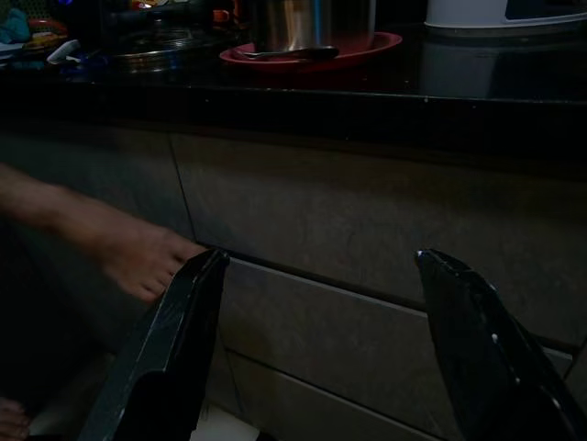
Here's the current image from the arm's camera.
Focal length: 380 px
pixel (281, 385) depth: 68.6cm.
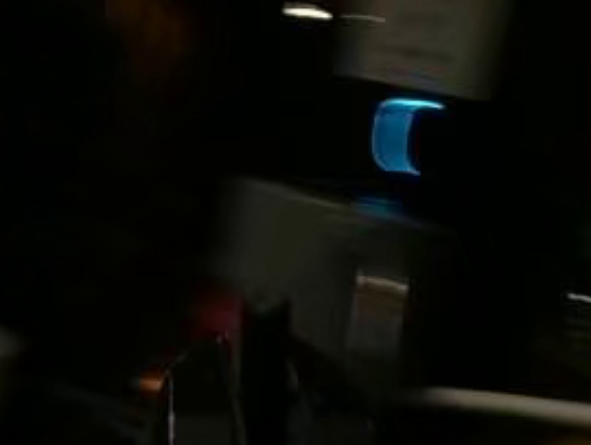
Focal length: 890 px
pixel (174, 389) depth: 9.1cm.
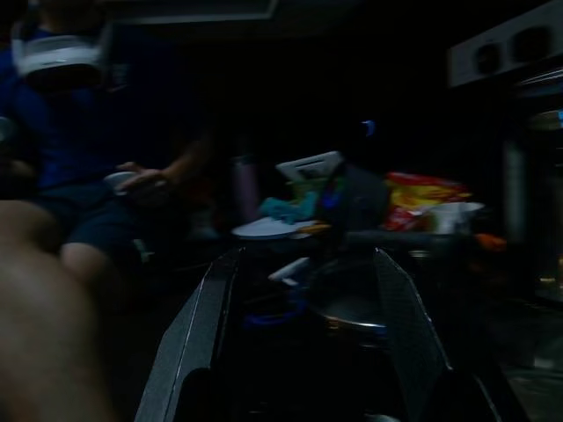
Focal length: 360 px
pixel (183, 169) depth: 89.8cm.
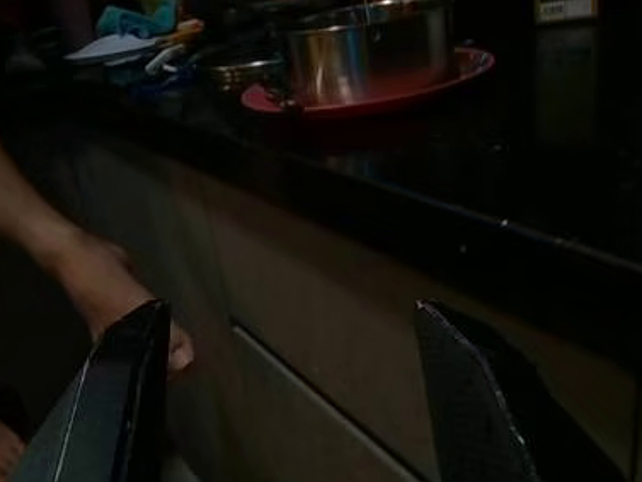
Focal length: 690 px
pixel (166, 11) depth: 138.0cm.
